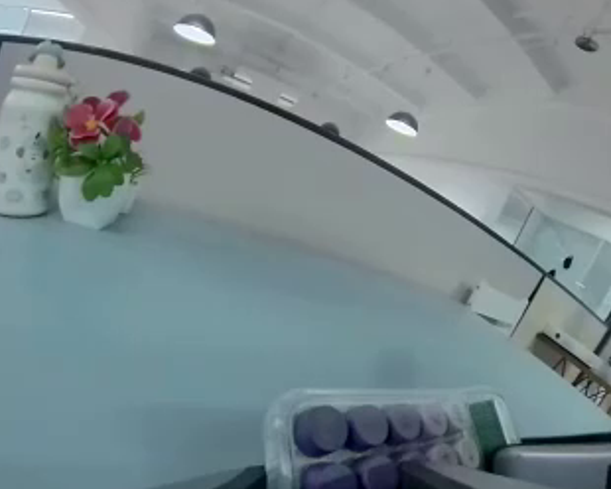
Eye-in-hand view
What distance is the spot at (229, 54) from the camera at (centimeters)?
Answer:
548.2
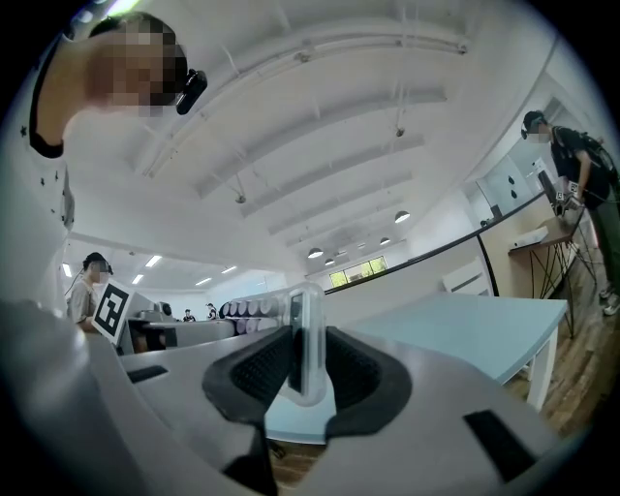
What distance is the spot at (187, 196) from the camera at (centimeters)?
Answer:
229.0
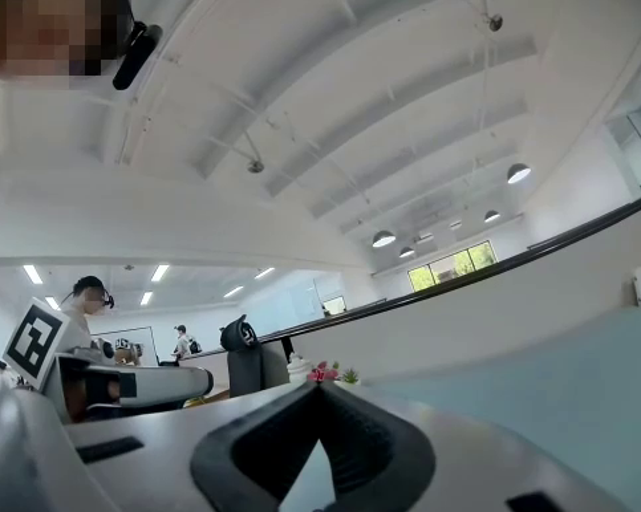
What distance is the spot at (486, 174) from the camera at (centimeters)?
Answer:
433.3
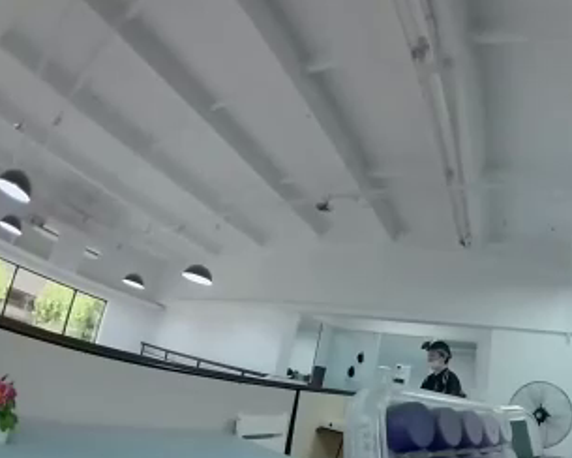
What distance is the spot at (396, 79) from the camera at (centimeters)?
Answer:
244.8
